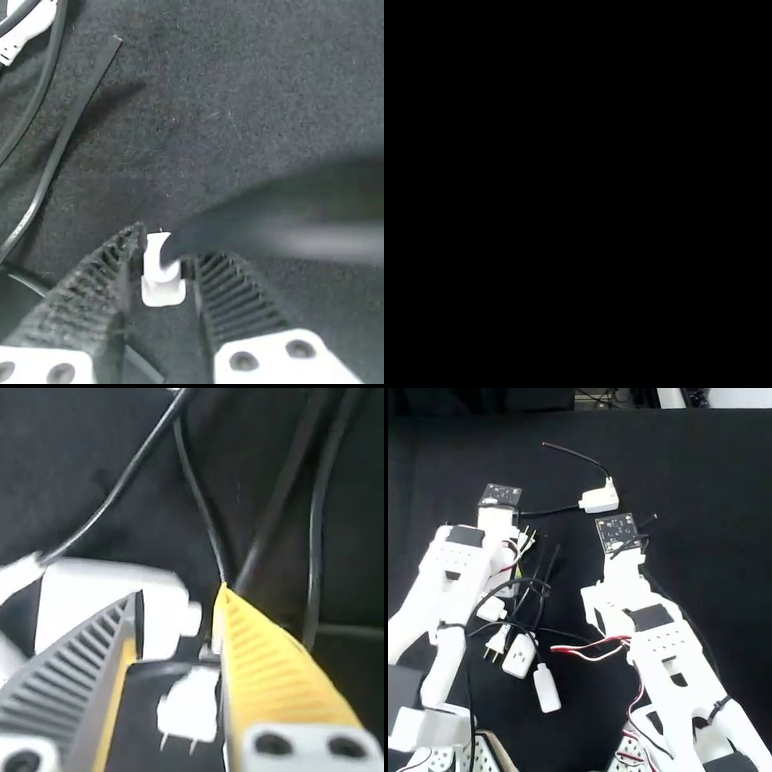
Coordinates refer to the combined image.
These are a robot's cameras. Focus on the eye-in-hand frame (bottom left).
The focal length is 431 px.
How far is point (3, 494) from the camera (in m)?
0.152
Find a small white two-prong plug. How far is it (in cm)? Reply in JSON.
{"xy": [188, 713], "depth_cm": 16.7}
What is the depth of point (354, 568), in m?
0.163
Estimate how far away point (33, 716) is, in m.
0.082
